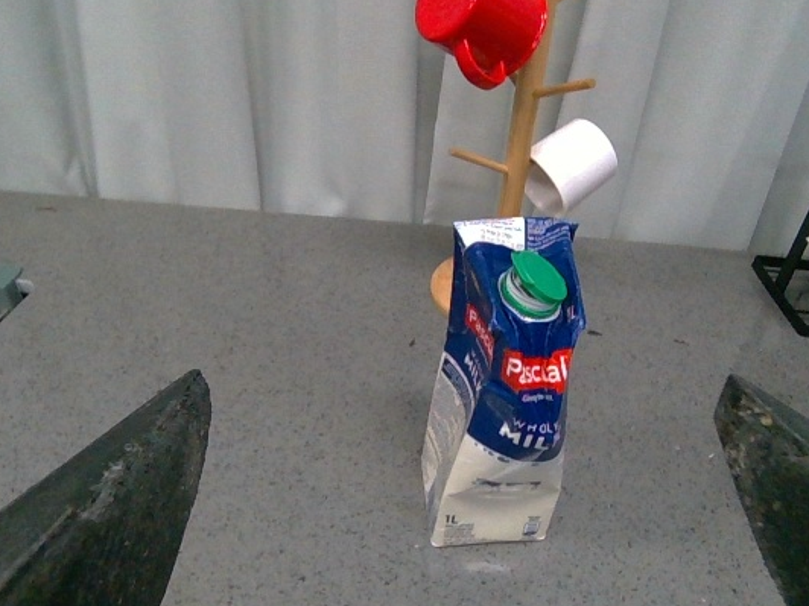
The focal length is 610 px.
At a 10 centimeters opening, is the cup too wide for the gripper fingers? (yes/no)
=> no
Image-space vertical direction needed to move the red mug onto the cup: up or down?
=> down
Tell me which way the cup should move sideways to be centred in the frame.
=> left
